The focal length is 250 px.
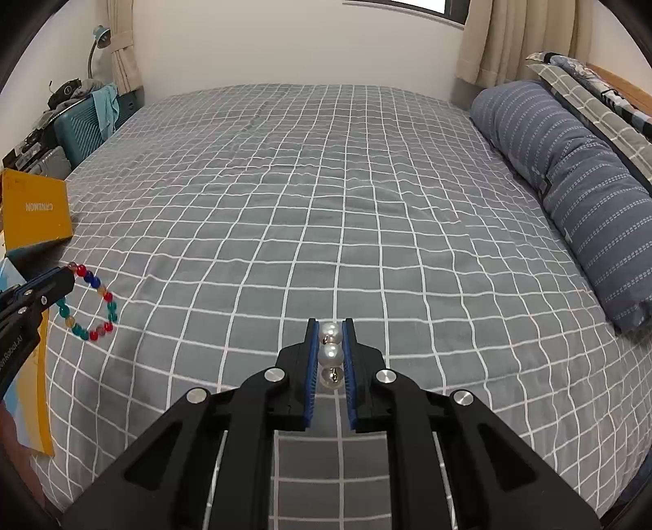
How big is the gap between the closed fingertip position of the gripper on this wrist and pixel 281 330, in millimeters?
108

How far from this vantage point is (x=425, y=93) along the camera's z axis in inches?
31.87

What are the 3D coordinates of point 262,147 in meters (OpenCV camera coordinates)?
(-0.159, -0.267, 0.507)

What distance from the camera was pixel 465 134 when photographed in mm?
661

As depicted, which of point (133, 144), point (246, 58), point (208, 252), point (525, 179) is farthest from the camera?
point (246, 58)

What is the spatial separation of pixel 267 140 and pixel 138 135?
0.60 m

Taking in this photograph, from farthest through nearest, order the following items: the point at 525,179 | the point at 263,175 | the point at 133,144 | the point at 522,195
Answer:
the point at 133,144 → the point at 525,179 → the point at 522,195 → the point at 263,175

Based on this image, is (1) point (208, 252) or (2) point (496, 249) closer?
(1) point (208, 252)

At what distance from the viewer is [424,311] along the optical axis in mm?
246

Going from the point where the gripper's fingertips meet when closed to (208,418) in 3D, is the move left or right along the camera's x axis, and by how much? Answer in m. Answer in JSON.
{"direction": "left", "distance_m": 0.036}

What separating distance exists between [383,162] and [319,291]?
35.4cm

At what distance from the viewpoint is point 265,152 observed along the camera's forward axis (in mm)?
491

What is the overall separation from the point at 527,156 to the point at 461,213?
0.35 metres

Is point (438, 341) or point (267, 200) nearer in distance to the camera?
point (438, 341)

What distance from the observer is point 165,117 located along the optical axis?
67.6 cm

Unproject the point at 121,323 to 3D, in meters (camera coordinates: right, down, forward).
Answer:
(-0.238, 0.065, 0.203)

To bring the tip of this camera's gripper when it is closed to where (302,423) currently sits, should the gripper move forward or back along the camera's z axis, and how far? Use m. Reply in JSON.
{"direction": "back", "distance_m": 0.070}

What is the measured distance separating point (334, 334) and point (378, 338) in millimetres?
123

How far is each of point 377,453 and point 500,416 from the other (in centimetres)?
12.6

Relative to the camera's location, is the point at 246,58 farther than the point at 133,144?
Yes

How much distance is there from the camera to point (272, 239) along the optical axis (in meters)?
0.31

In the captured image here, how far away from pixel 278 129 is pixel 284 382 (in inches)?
25.95

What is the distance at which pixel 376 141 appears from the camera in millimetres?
565

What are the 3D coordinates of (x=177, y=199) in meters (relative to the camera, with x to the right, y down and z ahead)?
(-0.271, -0.116, 0.365)

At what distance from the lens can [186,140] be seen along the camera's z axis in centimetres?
56.0

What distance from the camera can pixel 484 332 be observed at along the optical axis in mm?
227

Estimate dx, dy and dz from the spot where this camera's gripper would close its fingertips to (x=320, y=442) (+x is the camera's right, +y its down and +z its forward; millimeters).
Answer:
(-11, 100, 31)
